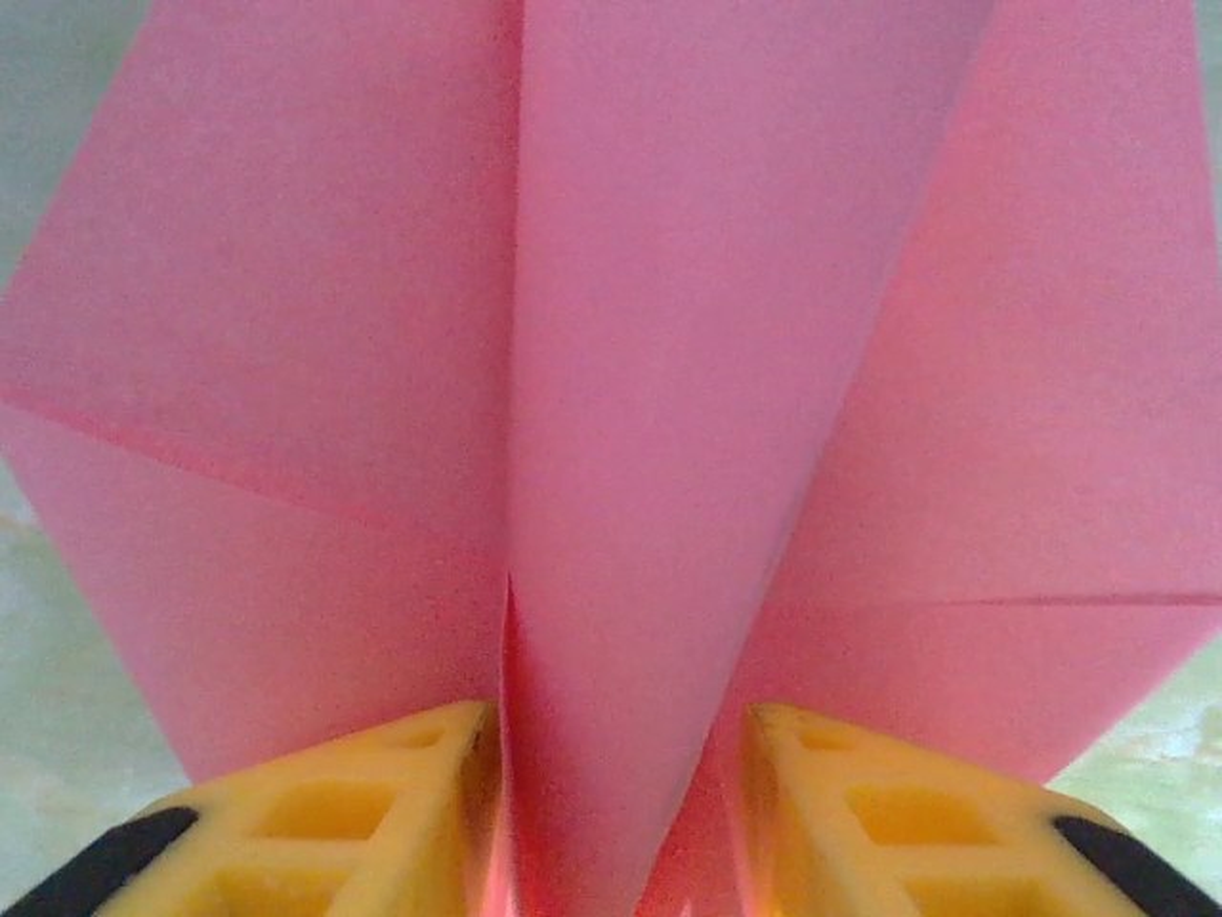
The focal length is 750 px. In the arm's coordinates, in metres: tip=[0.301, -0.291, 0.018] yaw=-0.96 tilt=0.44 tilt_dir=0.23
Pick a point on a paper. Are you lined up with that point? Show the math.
Paper: at (778, 333)
Where the gripper would land: (619, 692)
Offset right in the image ~ 0.019 m
Offset up in the image ~ 0.045 m
Image right, in the arm's axes = (cos(yaw), sin(yaw)) = (cos(-0.96), sin(-0.96)) = (0.574, -0.819)
Image up, in the arm's axes = (-sin(yaw), cos(yaw)) = (0.819, 0.574)
Move = offset right * image right + offset up * image up = 0.019 * (0.574, -0.819) + 0.045 * (0.819, 0.574) = (0.048, 0.010) m
Goal = tip + move = (0.301, -0.291) + (0.048, 0.010) = (0.349, -0.281) m
Distance to move = sqrt(0.048**2 + 0.010**2) = 0.049 m
Lined up (within 0.02 m)? 0.049 >= 0.02, so no
